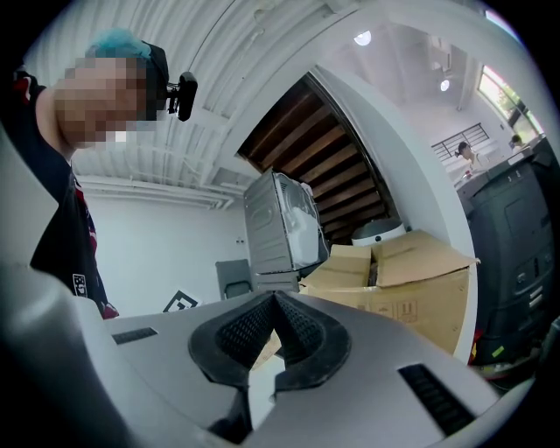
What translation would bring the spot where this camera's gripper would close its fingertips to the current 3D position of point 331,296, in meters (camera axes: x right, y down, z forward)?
(0.168, 0.172, 0.260)

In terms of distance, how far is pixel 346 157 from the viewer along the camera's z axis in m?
1.435

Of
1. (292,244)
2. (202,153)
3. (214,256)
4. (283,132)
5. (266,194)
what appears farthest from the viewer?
(214,256)

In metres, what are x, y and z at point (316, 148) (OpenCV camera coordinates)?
(0.460, -0.939, 1.486)

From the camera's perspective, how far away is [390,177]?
45.87 inches

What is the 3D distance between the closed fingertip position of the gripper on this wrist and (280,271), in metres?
0.869

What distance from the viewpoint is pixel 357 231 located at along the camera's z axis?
3.982 feet

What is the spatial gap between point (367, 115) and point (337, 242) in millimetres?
2117

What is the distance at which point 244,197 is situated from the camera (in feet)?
4.394

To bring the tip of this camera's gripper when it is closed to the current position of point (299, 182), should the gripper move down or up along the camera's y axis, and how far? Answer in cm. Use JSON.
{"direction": "up", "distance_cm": 47.1}

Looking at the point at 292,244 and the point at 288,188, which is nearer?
the point at 292,244

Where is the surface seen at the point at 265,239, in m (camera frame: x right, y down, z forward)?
(-0.111, 0.125, 1.056)

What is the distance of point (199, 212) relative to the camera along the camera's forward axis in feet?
7.677

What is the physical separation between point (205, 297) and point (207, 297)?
46 millimetres

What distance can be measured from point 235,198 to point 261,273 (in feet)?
6.122

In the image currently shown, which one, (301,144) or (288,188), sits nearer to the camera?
(288,188)

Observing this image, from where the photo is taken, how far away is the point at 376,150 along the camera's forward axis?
3.687 feet

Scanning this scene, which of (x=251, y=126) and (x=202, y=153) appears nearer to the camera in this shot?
(x=251, y=126)

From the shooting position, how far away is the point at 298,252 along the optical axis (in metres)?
0.891

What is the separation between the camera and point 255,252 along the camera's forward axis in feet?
3.767

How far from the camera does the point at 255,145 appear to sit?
1630 millimetres

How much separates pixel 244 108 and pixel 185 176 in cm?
162.7

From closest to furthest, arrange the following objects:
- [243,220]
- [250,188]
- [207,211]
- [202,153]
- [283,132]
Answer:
[250,188]
[283,132]
[202,153]
[207,211]
[243,220]

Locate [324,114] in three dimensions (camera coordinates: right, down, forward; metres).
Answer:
(0.489, -1.195, 1.160)

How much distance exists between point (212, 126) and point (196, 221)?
1676 mm

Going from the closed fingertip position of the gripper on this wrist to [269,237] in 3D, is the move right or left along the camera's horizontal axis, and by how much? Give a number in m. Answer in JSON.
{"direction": "left", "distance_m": 0.073}

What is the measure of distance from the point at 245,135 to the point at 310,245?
1.410 metres
